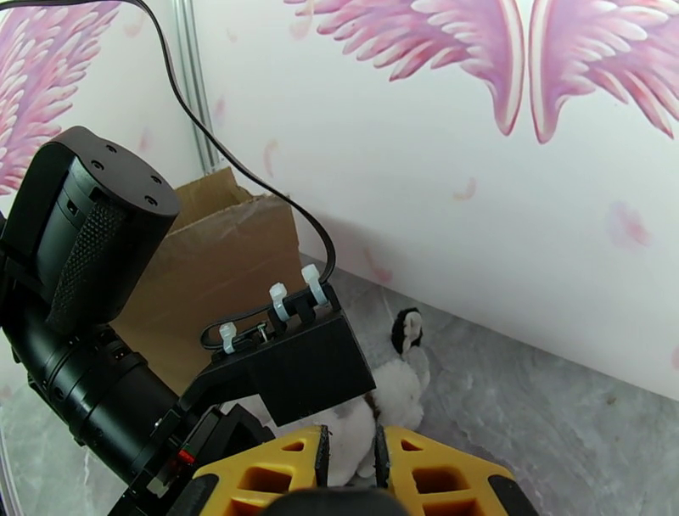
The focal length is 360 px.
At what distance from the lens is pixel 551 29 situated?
0.24 m

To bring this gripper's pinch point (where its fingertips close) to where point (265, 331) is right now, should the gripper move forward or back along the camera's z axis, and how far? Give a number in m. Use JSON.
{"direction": "forward", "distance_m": 0.050}

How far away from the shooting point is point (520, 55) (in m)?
0.28

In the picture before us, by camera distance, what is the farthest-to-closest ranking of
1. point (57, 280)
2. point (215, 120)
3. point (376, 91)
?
point (215, 120) > point (376, 91) > point (57, 280)

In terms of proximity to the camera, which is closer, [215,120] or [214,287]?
[214,287]

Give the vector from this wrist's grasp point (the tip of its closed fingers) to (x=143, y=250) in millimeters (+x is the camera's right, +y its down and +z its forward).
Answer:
(-82, -53, 30)

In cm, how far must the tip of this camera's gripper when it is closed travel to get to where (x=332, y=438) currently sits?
19.5

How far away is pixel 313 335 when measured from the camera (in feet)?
0.40

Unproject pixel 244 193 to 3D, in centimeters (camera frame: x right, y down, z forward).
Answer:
(-12.9, -8.2, 42.2)

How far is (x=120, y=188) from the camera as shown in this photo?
10.3cm

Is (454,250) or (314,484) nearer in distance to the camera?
(314,484)

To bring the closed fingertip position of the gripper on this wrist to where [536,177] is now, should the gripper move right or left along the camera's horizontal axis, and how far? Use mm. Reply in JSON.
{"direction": "right", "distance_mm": 193}

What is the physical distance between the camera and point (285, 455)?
0.07m

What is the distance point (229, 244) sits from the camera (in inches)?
12.20

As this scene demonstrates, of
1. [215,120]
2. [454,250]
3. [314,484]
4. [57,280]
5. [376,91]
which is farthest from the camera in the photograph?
[215,120]

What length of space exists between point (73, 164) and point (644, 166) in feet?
1.35

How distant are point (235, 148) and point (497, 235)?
504 mm

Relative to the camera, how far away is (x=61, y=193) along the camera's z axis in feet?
0.30

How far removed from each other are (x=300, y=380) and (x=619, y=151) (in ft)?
1.12

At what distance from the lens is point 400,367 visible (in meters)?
0.32

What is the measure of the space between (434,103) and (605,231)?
0.24 m

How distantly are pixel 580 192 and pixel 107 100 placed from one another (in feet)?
2.43

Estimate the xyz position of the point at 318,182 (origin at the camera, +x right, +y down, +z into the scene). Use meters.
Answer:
(-0.049, -0.120, 0.546)

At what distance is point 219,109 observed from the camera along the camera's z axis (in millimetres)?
616

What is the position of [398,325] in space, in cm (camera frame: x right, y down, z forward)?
(4.7, 6.4, 34.8)

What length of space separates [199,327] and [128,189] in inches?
9.32
